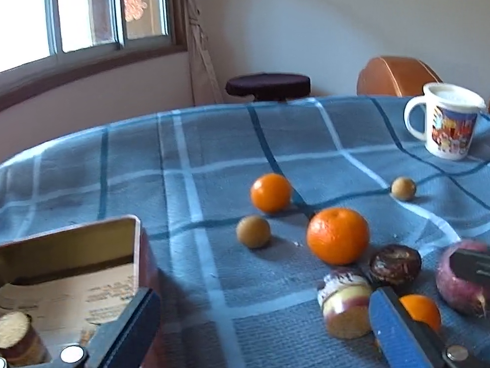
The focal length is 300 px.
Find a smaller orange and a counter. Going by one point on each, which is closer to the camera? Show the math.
Smaller orange: pixel (270, 192), depth ≈ 28.1 cm
Counter: pixel (221, 147), depth ≈ 37.3 cm
Depths: 28.1 < 37.3
Answer: smaller orange
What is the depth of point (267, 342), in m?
0.170
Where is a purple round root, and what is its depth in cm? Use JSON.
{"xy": [460, 293], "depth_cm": 15.6}
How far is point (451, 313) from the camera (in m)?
0.168
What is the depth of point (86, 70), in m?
1.180
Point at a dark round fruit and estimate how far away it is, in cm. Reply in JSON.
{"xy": [395, 264], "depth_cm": 19.0}
